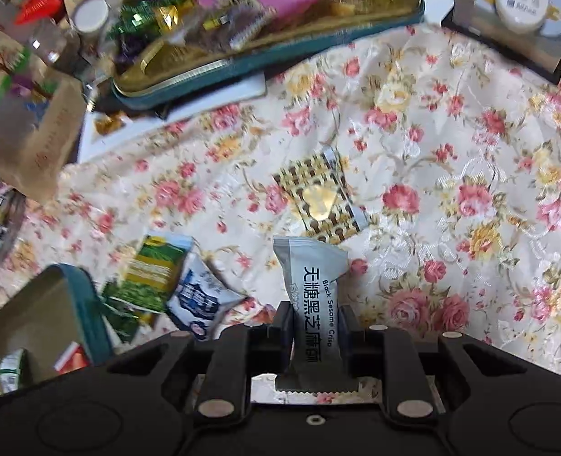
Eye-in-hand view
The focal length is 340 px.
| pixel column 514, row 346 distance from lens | 18.8cm |
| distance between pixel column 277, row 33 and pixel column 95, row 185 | 23.4cm |
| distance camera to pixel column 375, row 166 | 24.4cm |
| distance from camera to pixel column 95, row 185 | 31.8cm |
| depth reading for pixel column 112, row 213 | 32.0cm |
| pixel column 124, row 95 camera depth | 27.5cm |
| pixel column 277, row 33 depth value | 25.4cm |
